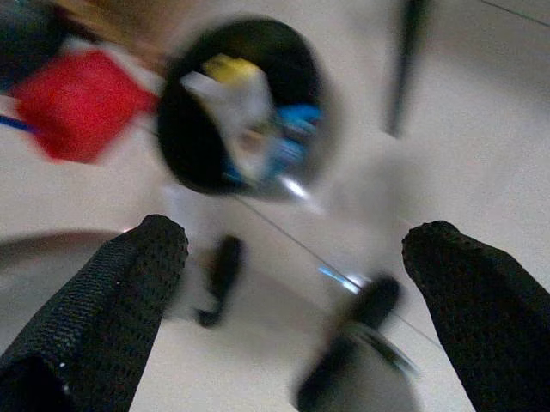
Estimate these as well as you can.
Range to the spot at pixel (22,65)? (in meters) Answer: approximately 0.867 m
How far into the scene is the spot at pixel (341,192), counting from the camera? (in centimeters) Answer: approximately 61.9 cm
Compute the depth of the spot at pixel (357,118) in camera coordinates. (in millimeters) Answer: approximately 613 mm
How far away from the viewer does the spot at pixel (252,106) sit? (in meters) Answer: approximately 0.560 m
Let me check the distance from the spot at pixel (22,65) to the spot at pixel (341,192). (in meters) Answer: approximately 0.858 m
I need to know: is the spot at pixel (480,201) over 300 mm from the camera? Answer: yes
